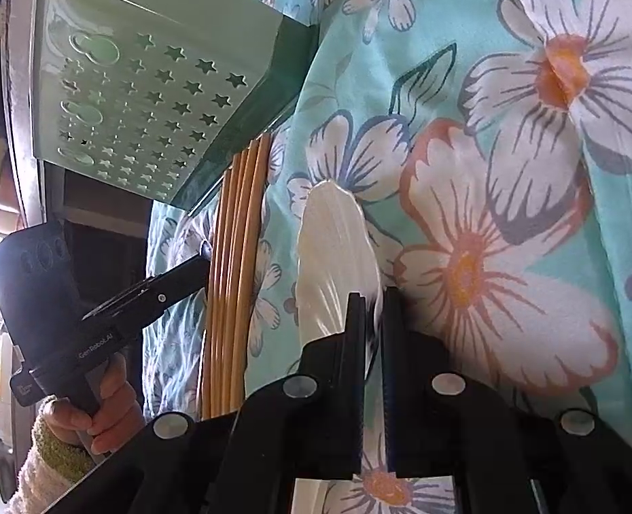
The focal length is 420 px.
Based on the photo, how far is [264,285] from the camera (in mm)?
187

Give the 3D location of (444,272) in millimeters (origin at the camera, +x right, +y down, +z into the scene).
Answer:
(31, 4, 97)

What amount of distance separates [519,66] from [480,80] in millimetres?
13

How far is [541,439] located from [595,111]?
0.064 meters

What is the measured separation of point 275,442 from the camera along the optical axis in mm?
69

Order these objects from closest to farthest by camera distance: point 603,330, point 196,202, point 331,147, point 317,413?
point 603,330
point 317,413
point 331,147
point 196,202

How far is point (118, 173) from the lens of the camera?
27.8cm

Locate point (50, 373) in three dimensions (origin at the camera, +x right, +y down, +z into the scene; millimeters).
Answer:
(-166, 77, 215)

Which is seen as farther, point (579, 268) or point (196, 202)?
point (196, 202)

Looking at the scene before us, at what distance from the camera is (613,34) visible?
59 mm

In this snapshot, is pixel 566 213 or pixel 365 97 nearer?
pixel 566 213

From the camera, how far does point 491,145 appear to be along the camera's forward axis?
88 mm

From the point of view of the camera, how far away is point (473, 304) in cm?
8.8

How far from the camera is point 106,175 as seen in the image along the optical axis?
280 mm

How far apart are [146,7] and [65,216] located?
3.855 feet

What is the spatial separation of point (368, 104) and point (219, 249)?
0.138m

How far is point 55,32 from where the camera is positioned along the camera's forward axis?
148 millimetres

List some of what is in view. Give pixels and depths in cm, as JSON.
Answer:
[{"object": "white spoon", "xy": [337, 258], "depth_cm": 13.7}]
